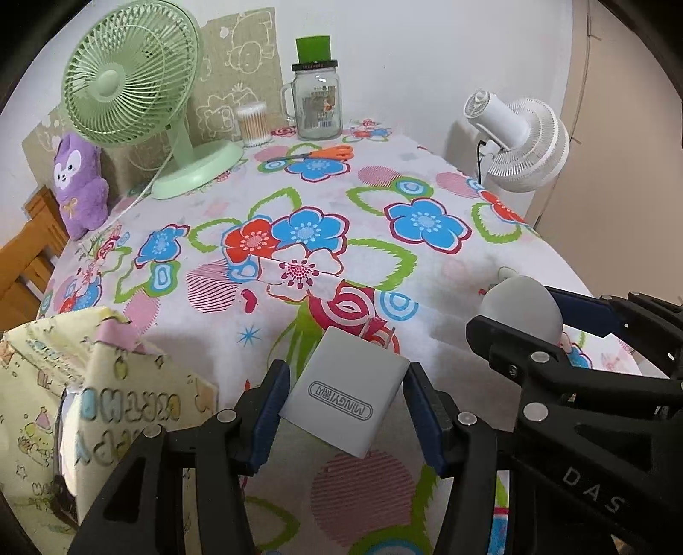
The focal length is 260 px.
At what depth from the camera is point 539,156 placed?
0.404m

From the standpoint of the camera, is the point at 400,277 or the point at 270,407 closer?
the point at 270,407

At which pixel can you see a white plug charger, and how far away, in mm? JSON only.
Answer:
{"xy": [346, 397], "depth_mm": 96}

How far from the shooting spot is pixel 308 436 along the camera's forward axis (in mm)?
132

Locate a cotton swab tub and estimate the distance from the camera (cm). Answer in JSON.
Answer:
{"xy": [254, 124], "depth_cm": 36.0}

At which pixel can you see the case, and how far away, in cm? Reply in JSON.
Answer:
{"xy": [521, 308], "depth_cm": 10.7}

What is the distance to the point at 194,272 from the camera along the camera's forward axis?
0.687 ft

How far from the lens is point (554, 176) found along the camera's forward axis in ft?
1.348

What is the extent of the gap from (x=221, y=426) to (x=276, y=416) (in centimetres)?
2.6

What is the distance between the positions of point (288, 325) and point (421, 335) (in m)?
0.089

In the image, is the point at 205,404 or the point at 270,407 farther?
the point at 205,404

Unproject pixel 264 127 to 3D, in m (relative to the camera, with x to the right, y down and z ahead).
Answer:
(-0.139, -0.300, 0.375)

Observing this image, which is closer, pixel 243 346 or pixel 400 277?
pixel 243 346

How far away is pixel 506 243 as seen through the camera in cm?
21.5

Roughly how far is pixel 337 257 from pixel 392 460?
0.153m

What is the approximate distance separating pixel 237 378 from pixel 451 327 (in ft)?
0.476

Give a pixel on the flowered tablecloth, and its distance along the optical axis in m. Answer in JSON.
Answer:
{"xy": [427, 273], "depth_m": 0.195}

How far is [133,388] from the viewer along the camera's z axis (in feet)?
0.236

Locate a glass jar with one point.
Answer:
(318, 107)

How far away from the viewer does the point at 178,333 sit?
17.3cm

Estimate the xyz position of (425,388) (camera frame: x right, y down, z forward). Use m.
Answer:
(0.031, 0.034, 0.092)

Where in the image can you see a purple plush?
[81, 184]

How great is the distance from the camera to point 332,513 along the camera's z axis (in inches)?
4.12
